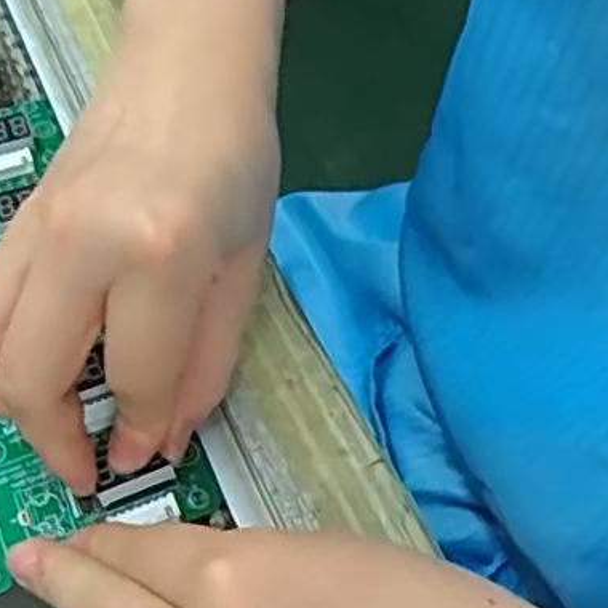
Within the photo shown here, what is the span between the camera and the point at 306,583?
0.20 meters

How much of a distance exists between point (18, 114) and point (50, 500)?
15.6 cm

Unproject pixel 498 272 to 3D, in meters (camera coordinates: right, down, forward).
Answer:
(0.065, -0.010, 0.328)

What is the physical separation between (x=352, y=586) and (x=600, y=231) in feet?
0.45

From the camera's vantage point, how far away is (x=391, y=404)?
42.7 cm

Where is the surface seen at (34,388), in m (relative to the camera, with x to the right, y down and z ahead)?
(-0.068, 0.021, 0.233)

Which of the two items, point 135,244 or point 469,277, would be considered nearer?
point 135,244

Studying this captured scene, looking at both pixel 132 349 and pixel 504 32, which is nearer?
pixel 132 349

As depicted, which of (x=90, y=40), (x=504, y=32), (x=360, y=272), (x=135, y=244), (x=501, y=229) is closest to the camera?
(x=135, y=244)

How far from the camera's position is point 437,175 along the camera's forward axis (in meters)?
0.34

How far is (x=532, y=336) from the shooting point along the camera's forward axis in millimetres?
316

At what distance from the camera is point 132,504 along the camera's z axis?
0.27 m

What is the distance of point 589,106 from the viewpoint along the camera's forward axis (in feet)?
0.89

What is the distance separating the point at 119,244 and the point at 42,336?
1.23 inches

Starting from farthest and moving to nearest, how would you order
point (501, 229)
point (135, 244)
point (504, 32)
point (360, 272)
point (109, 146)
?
point (360, 272), point (501, 229), point (504, 32), point (109, 146), point (135, 244)

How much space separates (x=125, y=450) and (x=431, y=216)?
0.522ft

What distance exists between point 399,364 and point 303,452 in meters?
0.17

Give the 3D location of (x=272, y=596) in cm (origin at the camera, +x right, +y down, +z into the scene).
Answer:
(-0.6, 6.0, 19.4)

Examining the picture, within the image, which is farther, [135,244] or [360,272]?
[360,272]

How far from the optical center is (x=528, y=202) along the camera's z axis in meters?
0.30

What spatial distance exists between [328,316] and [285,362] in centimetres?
21.7

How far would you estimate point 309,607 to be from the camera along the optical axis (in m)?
0.19

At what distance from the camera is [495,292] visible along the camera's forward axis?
0.33 metres
